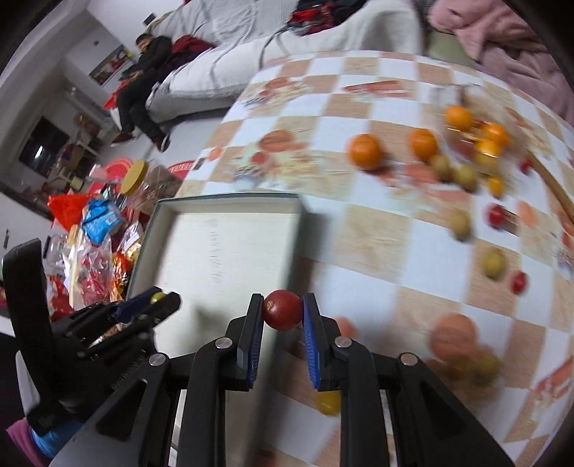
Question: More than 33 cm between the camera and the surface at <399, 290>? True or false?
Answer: false

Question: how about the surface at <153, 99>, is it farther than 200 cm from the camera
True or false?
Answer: false

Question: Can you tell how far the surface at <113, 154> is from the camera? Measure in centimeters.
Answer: 237.5

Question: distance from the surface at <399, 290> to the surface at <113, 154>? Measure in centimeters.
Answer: 369.1

